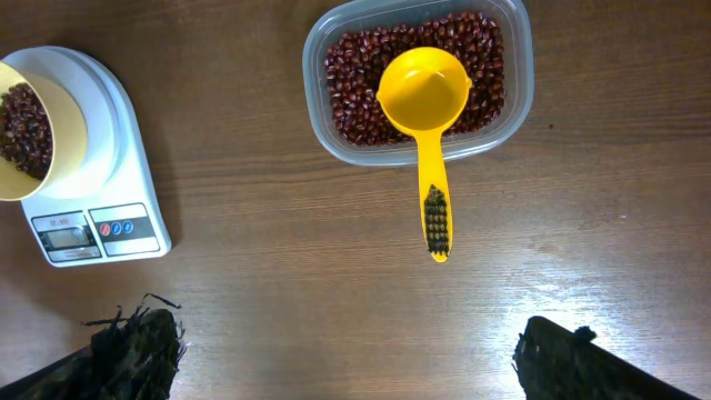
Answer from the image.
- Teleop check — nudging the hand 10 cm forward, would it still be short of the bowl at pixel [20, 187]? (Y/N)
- Y.
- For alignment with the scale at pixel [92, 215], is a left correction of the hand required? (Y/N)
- Y.
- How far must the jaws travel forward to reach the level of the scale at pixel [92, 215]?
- Roughly 0.263 m.
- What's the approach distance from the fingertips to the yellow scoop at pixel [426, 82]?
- Roughly 0.217 m.
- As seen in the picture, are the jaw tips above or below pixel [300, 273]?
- Below.
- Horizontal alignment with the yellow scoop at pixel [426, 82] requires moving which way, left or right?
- Right.
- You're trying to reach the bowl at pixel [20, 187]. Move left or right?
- Left.
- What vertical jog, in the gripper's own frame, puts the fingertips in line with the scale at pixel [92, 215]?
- Down: 0.101 m.
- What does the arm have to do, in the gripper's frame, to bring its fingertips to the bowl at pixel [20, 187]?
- Left: 0.310 m / down: 0.056 m / forward: 0.233 m.
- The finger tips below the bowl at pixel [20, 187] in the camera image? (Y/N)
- Y.
